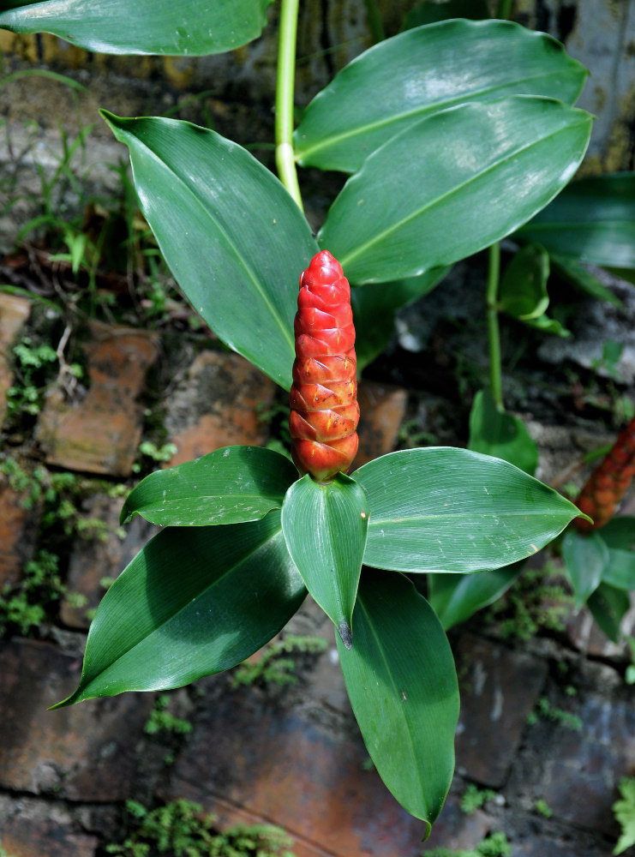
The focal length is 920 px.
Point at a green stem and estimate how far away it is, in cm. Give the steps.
Location: (494, 327)
Edges: (492, 245), (500, 411)
Size in pixels = √((500 - 492)² + (411 - 245)²) = 166 px
Actual size ≈ 9.9 cm
Distance from the camera = focal length × actual size / size in pixels = 920 × 9.9 / 166 = 54.9 cm
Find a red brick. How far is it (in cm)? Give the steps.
Location: (101, 406)
Edges: (75, 470), (134, 329)
Size in pixels = √((134 - 75)² + (470 - 329)²) = 153 px
Actual size ≈ 8.9 cm
Distance from the camera = focal length × actual size / size in pixels = 920 × 8.9 / 153 = 53.5 cm
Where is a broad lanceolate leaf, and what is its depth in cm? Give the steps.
Location: (428, 85)
Edges: (297, 128), (557, 44)
Size in pixels = √((557 - 297)² + (128 - 44)²) = 273 px
Actual size ≈ 13.8 cm
Distance from the camera = focal length × actual size / size in pixels = 920 × 13.8 / 273 = 46.5 cm
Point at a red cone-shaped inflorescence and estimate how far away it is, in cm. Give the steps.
Location: (323, 372)
Edges: (323, 480), (325, 250)
Size in pixels = √((325 - 323)² + (480 - 250)²) = 230 px
Actual size ≈ 9.0 cm
Distance from the camera = focal length × actual size / size in pixels = 920 × 9.0 / 230 = 36.0 cm
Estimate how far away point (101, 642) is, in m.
0.37
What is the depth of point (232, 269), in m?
0.39
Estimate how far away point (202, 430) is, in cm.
54.9
